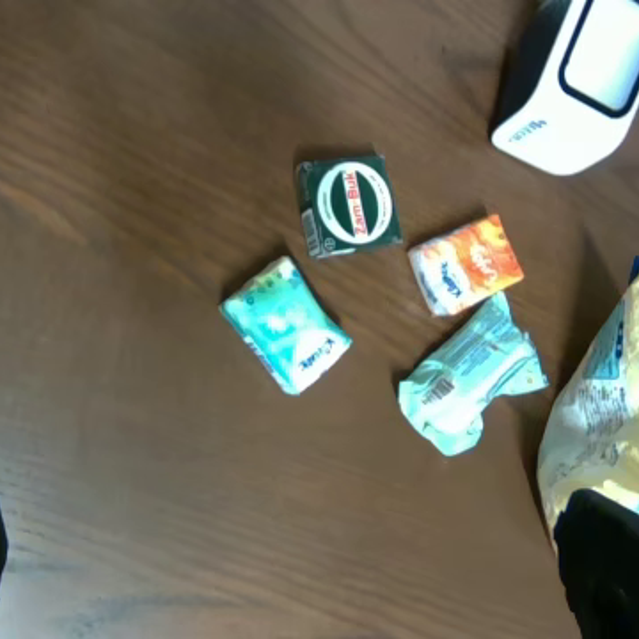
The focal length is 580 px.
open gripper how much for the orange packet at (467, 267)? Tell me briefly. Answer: 0.052 meters or so.
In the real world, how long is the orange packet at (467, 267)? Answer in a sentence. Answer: It's 0.077 meters long.
